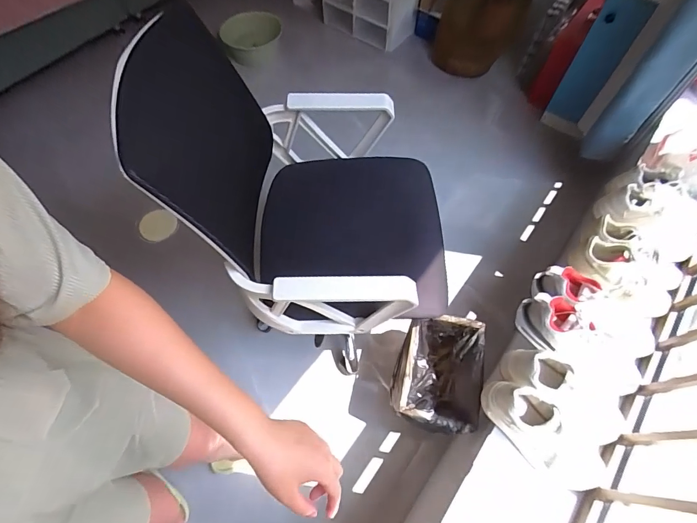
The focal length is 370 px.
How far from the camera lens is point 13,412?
0.38 metres

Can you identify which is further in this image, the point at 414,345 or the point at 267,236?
the point at 267,236

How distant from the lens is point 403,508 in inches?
43.65

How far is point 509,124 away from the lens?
1.74m

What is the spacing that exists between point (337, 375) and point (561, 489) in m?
0.66

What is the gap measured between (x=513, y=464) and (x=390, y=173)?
0.76 metres

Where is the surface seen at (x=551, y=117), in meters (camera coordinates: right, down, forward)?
(0.860, -0.608, 1.573)

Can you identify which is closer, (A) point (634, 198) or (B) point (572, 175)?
(A) point (634, 198)

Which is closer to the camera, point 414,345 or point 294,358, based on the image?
point 414,345

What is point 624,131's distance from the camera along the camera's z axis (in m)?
1.32

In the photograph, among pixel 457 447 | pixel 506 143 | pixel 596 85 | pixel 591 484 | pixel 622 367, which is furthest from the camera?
pixel 506 143

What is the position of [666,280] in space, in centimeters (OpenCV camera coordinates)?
(77.7, 4.6, 90.7)

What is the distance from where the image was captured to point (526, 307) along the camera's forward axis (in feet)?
2.86

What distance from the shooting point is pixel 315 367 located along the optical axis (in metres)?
1.22

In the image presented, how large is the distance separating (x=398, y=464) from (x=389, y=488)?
72 millimetres

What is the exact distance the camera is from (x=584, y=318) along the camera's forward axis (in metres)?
0.81

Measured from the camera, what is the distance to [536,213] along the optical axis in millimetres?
1483

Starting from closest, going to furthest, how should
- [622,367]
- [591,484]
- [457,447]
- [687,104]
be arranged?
1. [591,484]
2. [622,367]
3. [457,447]
4. [687,104]

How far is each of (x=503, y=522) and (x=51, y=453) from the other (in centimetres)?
79.0

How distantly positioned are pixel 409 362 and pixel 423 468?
46.9 centimetres

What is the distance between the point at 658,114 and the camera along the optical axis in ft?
4.00

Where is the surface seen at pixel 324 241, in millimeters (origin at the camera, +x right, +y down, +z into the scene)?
(-69, -56, 1062)

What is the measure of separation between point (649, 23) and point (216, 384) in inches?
64.14
